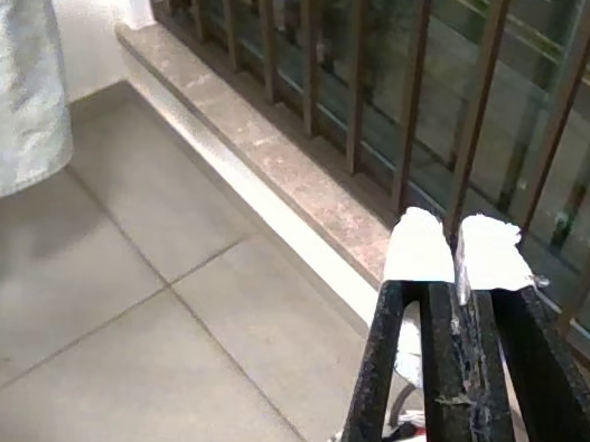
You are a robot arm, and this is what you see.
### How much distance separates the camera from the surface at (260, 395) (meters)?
Roughly 1.49 m from the viewpoint.

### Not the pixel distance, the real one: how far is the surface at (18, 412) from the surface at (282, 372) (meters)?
Roughly 0.53 m.

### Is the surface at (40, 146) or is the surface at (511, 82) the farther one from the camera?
Farther: the surface at (40, 146)

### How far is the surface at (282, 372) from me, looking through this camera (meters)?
1.52 m, roughly.

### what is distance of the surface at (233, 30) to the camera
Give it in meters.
About 1.56 m from the camera.

